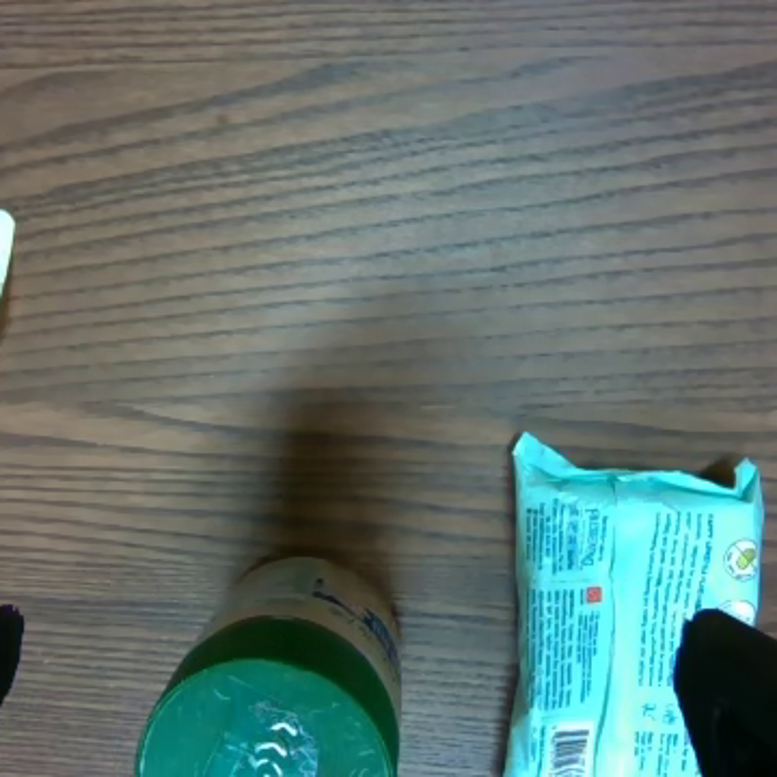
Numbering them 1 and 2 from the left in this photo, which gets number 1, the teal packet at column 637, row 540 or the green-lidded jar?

the green-lidded jar

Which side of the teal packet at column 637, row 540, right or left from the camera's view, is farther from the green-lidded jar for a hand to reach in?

right

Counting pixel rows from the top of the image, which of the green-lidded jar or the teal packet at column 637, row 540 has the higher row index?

the green-lidded jar

